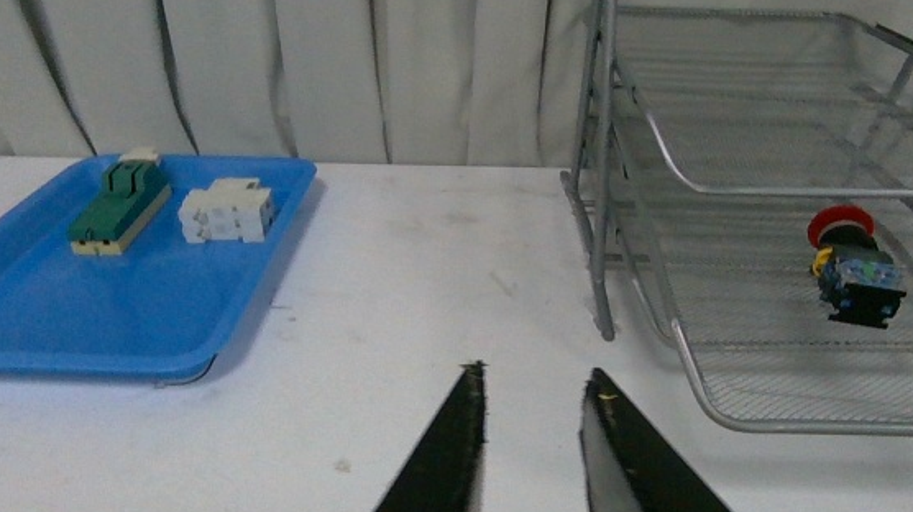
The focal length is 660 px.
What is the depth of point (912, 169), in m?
0.539
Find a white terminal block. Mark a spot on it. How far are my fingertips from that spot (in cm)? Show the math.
Where the fingertips would meet: at (523, 365), depth ≈ 10.2 cm
White terminal block: at (225, 210), depth ≈ 59.2 cm
Forward = object depth − fingertip depth = 59.2 − 10.2 = 49.0 cm
Right of the fingertips ≈ -22.6 cm
Down from the fingertips ≈ -3.7 cm
Total distance = √(forward² + right² + down²) = √(49.0² + (-22.6)² + (-3.7)²) = 54.1 cm
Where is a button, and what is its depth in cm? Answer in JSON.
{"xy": [856, 268], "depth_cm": 36.4}
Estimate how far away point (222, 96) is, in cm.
69.3
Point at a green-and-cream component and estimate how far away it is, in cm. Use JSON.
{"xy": [117, 201], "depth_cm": 61.7}
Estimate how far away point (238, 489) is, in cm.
37.9
